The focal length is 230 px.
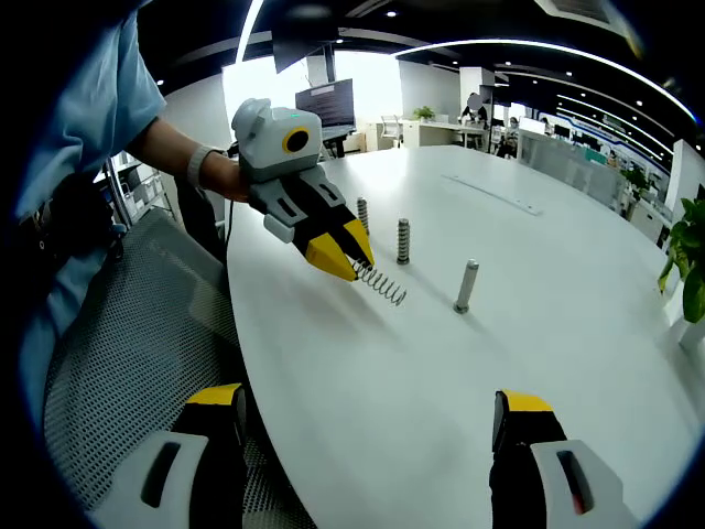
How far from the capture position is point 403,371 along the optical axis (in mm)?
184

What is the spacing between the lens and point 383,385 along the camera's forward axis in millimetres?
176

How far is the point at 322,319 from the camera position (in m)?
0.234

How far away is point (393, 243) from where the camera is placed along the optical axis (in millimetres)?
332

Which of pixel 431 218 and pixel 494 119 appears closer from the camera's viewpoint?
pixel 431 218

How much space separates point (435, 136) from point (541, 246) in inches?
151.40

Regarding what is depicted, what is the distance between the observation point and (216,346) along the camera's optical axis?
9.02 inches

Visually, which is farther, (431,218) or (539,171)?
(539,171)

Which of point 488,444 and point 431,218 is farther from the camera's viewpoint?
point 431,218

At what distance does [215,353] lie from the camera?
0.219 m

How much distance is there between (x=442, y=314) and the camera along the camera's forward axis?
0.227 meters

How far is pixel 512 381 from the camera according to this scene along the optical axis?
0.524ft

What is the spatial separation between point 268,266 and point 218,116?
437.1 centimetres

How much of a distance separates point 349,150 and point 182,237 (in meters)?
4.811

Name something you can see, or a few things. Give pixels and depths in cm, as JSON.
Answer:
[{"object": "bare pin", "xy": [466, 285], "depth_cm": 20.6}]

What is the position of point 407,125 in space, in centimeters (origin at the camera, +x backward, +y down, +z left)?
(-319.5, -257.3, -71.9)

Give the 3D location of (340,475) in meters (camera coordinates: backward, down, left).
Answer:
(-0.121, 0.136, 0.016)

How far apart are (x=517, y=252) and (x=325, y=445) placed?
345mm
